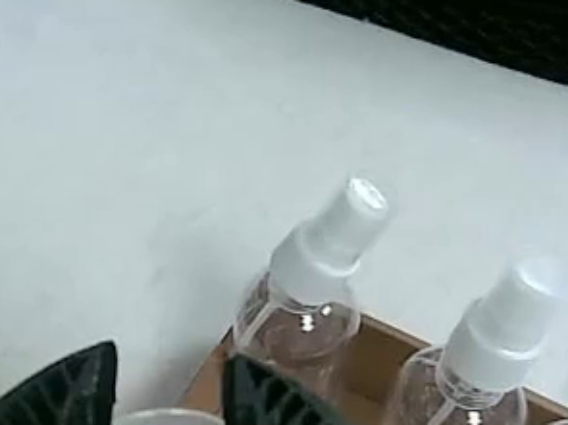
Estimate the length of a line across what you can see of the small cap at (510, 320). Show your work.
Physical size ≈ 2.1 cm
Endpoints: (478, 301), (545, 342)
Apparent size = √((545 − 478)² + (342 − 301)²) = 79 px
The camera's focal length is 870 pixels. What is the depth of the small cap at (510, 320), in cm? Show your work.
Depth = focal length × physical size ÷ apparent size = 870 × 2.1 ÷ 79 = 23.1 cm
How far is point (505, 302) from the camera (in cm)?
23.5
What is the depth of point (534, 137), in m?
0.510
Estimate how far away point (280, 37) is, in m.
0.574
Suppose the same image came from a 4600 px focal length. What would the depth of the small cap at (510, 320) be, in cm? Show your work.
Depth = focal length × physical size ÷ apparent size = 4600 × 2.1 ÷ 79 = 122.3 cm
